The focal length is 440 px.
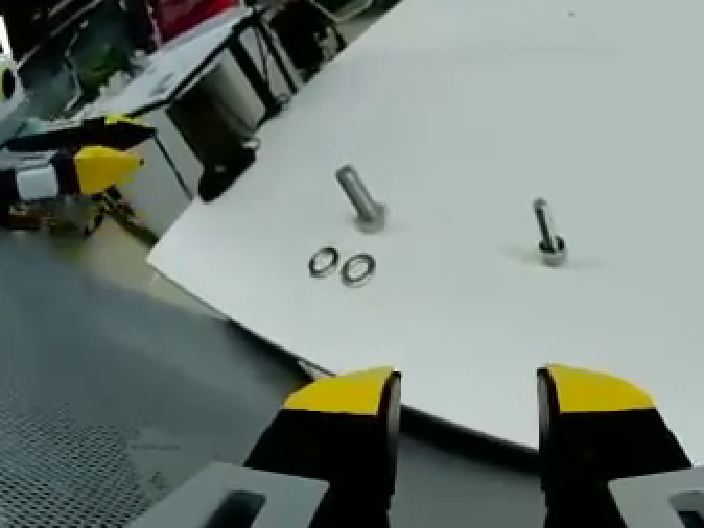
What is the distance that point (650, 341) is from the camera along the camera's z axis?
0.234 metres

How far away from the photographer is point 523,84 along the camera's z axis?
0.478 m

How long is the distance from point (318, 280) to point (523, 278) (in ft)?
0.645

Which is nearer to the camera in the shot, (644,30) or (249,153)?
(644,30)

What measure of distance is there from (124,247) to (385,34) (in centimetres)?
298.1

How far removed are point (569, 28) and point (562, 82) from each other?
162 millimetres

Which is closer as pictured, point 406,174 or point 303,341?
point 303,341

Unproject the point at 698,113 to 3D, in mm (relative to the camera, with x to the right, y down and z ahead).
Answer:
(331, -134, 310)

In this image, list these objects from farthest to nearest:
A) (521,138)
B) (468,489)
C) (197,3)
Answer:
(197,3) → (521,138) → (468,489)

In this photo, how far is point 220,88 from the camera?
231.5cm

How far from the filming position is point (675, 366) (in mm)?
214

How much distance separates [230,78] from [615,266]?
2481 mm

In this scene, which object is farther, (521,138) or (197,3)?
(197,3)

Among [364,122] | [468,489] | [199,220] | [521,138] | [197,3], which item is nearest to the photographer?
[468,489]

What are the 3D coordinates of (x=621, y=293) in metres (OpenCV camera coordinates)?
(0.182, 0.027, 0.264)

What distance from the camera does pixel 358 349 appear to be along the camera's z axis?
35.5cm

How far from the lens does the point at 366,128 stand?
58.4cm

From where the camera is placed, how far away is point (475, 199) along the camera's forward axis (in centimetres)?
39.5

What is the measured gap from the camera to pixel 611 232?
0.297 m

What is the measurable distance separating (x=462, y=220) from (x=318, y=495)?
13.57 inches

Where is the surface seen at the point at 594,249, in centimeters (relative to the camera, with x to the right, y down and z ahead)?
(18.1, -0.6, 29.8)

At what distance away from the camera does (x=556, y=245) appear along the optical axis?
1.000 feet
